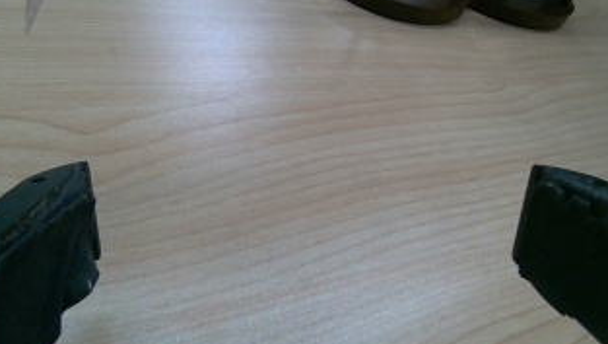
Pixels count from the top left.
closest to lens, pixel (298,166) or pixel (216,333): Pixel (216,333)
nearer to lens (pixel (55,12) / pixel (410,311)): Pixel (410,311)
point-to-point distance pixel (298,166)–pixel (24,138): 9.8 centimeters
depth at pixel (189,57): 19.0 centimeters
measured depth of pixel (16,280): 5.7 centimeters
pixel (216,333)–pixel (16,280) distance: 6.4 centimeters
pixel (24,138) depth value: 13.5 centimeters
